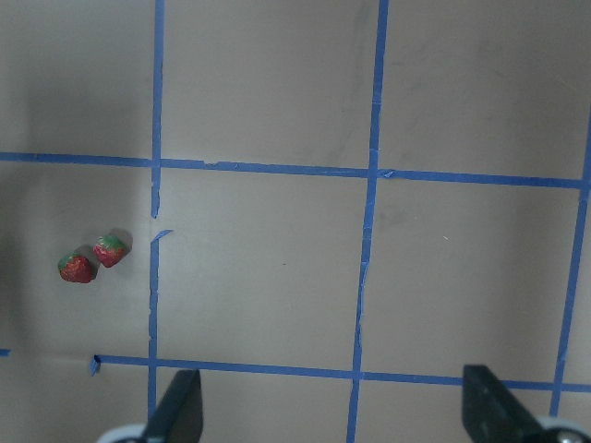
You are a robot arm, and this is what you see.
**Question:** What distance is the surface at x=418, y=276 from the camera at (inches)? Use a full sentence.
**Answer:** From where the picture was taken, the surface at x=418, y=276 is about 19.3 inches away.

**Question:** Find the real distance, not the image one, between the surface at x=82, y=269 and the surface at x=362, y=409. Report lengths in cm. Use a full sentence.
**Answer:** As the crow flies, the surface at x=82, y=269 to the surface at x=362, y=409 is 36.2 centimeters.

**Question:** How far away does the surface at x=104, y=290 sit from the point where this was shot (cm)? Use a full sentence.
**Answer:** From the lens, the surface at x=104, y=290 is about 50.4 centimeters away.

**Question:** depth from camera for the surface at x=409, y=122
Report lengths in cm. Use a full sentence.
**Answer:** The surface at x=409, y=122 appears at a camera distance of 46.9 centimeters.

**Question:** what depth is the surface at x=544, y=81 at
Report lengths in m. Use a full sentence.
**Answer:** From where the picture was taken, the surface at x=544, y=81 is about 0.458 meters away.

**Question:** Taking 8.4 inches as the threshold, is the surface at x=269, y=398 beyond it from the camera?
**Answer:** yes

